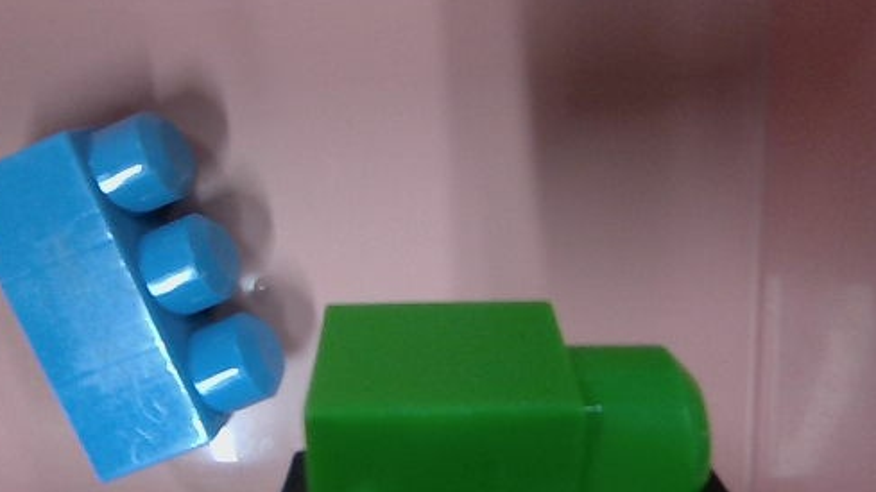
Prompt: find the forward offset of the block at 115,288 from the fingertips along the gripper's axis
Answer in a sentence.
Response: Moving straight along its axis, the tool tip reaches the level of the block at 115,288 after 77mm.

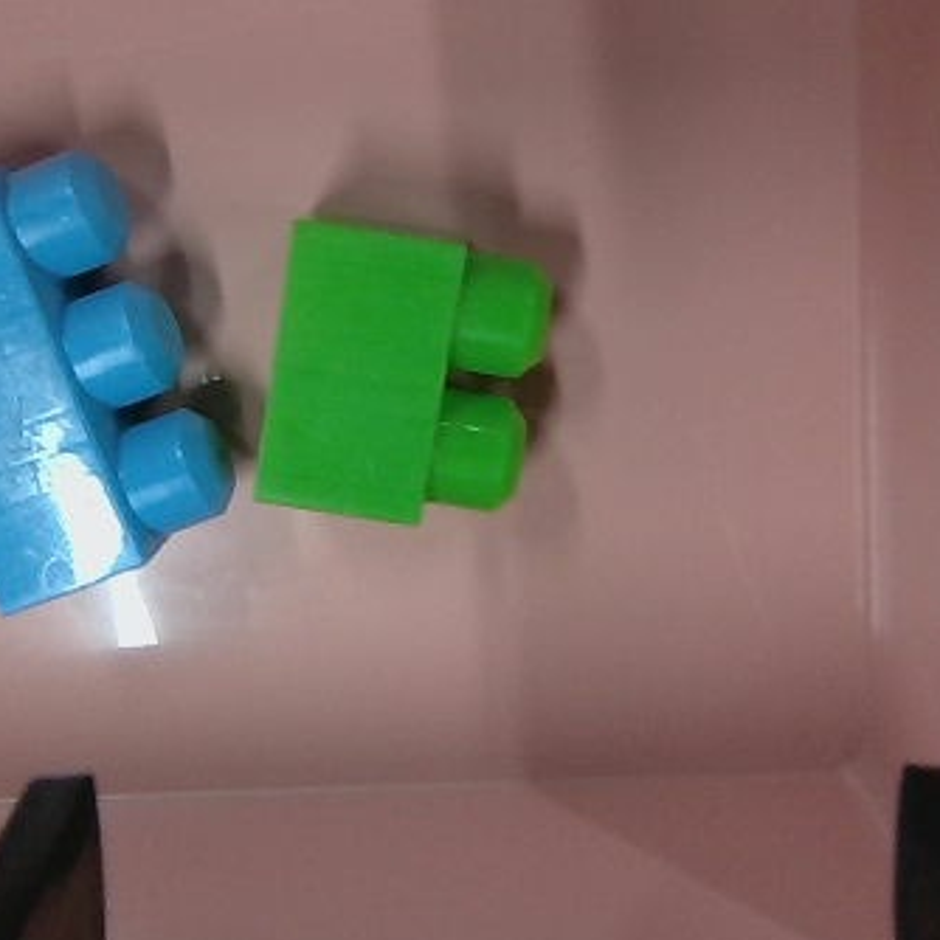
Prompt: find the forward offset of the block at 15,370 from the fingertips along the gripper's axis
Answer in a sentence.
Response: Moving straight along its axis, the tool tip reaches the level of the block at 15,370 after 139mm.

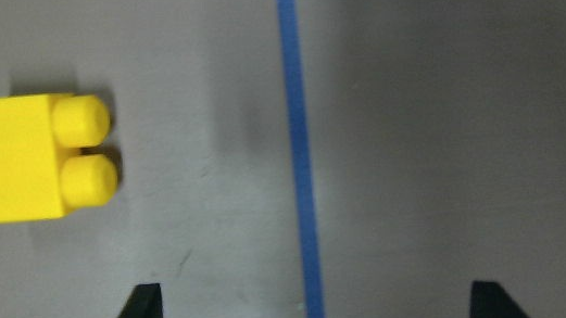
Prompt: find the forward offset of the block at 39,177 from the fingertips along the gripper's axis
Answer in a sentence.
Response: Moving straight along its axis, the tool tip reaches the level of the block at 39,177 after 83mm.

